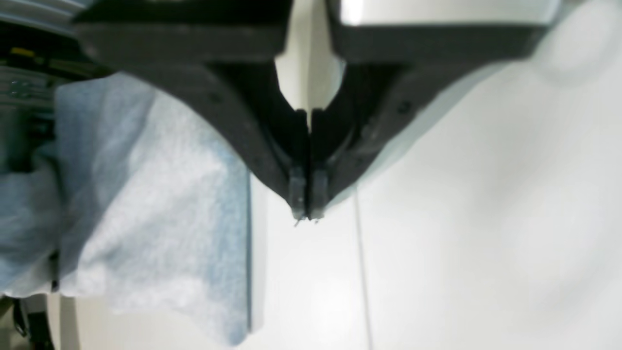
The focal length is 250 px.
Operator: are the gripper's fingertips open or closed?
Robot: they're closed, or very nearly touching.
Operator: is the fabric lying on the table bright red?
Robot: no, it's a light blue-grey.
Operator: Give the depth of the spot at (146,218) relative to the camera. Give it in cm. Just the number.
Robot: 14.6
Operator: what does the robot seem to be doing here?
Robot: probably handling or folding fabric
